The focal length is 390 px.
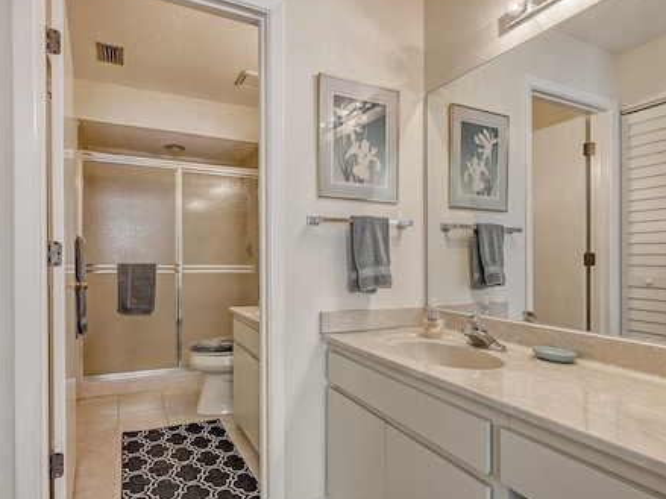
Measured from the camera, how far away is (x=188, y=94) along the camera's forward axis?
3053mm

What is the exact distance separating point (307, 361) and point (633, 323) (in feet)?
3.69

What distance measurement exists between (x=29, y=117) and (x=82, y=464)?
70.3 inches

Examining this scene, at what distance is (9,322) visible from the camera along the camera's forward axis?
43.9 inches

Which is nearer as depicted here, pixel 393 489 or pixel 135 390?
pixel 393 489

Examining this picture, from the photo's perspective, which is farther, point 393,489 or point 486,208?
point 486,208

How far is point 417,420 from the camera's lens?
3.83 feet

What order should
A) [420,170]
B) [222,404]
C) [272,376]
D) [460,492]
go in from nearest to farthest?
[460,492], [272,376], [420,170], [222,404]

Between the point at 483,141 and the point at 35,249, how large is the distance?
176 cm

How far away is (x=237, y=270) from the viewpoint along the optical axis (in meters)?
3.72

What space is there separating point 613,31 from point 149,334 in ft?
11.8

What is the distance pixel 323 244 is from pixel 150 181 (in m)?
2.37

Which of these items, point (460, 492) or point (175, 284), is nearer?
point (460, 492)

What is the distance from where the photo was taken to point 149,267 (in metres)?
3.22

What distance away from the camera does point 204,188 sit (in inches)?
141

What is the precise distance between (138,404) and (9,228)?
2.19 m

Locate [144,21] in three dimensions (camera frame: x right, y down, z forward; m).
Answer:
(-1.06, -1.28, 2.12)

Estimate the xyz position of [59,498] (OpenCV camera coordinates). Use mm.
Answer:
(-936, 850, 1251)

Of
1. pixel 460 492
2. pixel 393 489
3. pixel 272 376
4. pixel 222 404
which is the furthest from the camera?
pixel 222 404

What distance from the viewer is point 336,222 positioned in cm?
172

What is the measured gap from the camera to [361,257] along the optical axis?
170 cm

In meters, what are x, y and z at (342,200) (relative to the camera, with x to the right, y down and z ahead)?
(0.03, -0.22, 1.74)

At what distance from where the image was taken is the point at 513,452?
89 cm
